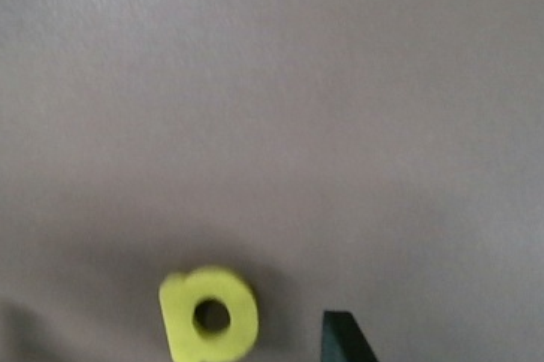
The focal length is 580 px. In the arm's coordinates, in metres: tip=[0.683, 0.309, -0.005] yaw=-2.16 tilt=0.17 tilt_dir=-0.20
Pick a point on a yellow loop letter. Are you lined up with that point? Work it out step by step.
Yellow loop letter: at (208, 319)
Going straight down, the gripper lands at: (157, 325)
Offset right in the picture ~ 0.015 m
Offset up in the picture ~ 0.003 m
Picture right, in the arm's axes = (cos(yaw), sin(yaw)) = (cos(-2.16), sin(-2.16)) = (-0.556, -0.831)
Picture up, in the arm's axes = (-sin(yaw), cos(yaw)) = (0.831, -0.556)
Move = offset right * picture right + offset up * picture up = 0.015 * (-0.556, -0.831) + 0.003 * (0.831, -0.556) = (-0.006, -0.014) m
New position = tip + move = (0.683, 0.309) + (-0.006, -0.014) = (0.677, 0.295) m
Distance to move = sqrt((-0.006)**2 + (-0.014)**2) = 0.015 m
Lined up (within 0.02 m)? 0.015 < 0.02, so yes
